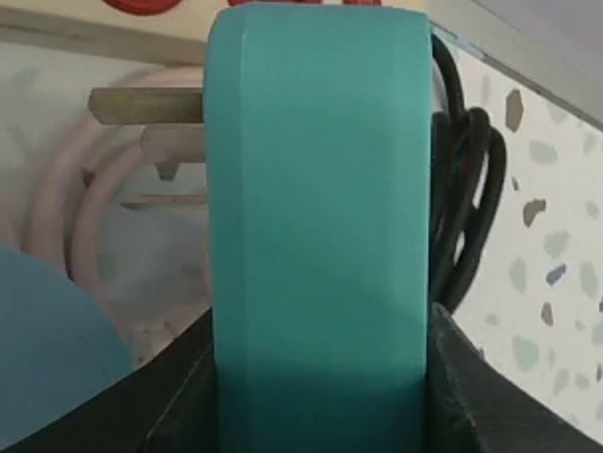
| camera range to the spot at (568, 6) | 0.33 metres |
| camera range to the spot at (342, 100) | 0.10 metres |
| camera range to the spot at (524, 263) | 0.35 metres |
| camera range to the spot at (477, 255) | 0.27 metres |
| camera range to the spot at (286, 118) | 0.10 metres |
